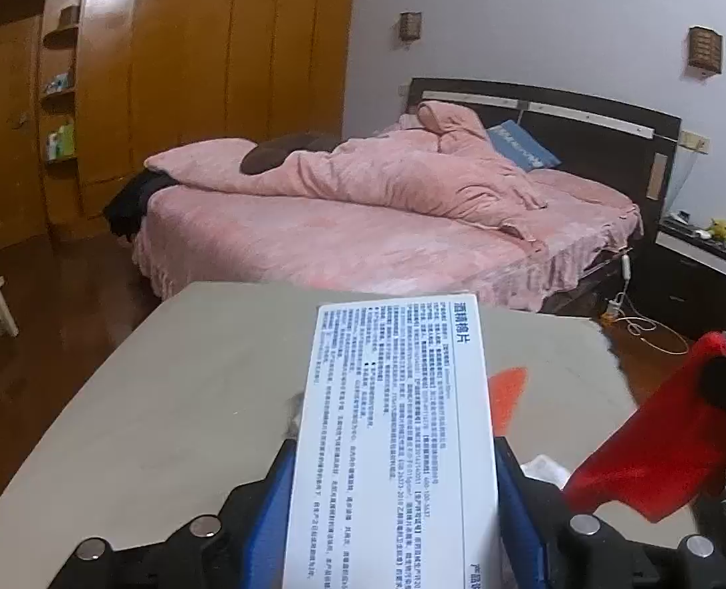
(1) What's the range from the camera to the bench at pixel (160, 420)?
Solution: Roughly 316 millimeters.
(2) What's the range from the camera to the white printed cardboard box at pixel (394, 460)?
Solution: Roughly 99 millimeters.
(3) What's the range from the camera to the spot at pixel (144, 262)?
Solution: Roughly 1511 millimeters.
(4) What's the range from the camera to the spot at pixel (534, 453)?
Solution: Roughly 296 millimeters.
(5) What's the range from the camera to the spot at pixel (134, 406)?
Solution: Roughly 328 millimeters.
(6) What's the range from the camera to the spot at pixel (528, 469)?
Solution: Roughly 236 millimeters.
